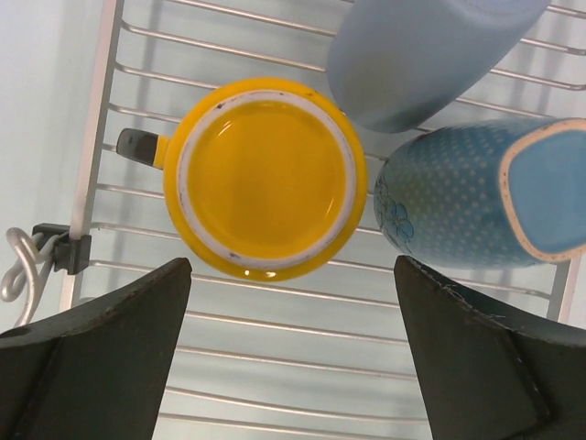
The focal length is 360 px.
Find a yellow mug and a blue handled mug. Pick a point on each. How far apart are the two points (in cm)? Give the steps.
Yellow mug: at (265, 178), depth: about 14.7 cm
Blue handled mug: at (458, 206), depth: about 14.9 cm
Offset in the image plane: about 8.1 cm
Depth offset = 14.9 - 14.7 = 0.2 cm
Straight-line distance = sqrt(offset in the image plane^2 + depth offset^2) = sqrt(8.1^2 + 0.2^2) = 8.1 cm
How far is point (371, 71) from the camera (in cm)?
17.2
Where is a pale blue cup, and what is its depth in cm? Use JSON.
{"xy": [412, 55], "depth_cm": 14.7}
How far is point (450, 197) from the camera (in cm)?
15.2
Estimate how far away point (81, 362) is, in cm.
7.8
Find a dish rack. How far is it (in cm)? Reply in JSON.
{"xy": [275, 367], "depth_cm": 28.1}
